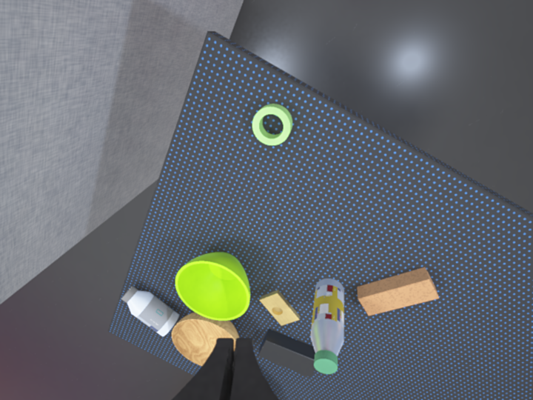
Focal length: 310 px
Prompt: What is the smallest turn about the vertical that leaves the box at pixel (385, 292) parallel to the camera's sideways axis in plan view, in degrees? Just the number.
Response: 33

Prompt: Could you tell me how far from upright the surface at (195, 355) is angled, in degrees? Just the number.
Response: 18

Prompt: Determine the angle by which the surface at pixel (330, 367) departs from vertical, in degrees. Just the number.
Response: 90

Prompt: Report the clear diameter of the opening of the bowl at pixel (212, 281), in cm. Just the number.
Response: 11.6

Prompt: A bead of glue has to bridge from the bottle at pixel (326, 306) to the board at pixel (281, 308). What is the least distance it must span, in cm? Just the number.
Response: 5.9

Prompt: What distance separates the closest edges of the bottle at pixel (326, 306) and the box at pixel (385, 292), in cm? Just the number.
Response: 2.2

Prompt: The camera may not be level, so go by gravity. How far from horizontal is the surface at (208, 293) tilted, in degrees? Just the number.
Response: 62

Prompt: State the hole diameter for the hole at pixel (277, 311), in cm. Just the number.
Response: 2.0

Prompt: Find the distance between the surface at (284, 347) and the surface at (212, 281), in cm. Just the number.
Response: 18.4

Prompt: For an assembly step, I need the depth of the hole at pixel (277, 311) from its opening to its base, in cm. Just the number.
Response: 0.8

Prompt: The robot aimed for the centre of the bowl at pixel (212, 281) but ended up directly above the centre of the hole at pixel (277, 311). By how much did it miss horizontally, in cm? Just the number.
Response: 12.5

